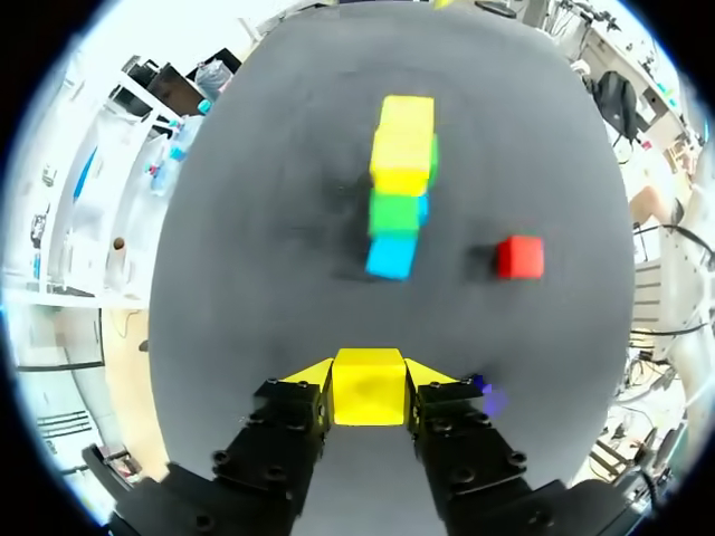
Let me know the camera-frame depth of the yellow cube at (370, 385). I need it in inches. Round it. ~4 in.
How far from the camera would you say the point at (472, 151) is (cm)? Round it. ~20 cm.
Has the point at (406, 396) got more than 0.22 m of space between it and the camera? No.
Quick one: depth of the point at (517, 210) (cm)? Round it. ~19 cm.
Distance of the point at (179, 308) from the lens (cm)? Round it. ~23 cm.
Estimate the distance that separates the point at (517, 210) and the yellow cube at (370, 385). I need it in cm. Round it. ~20 cm.
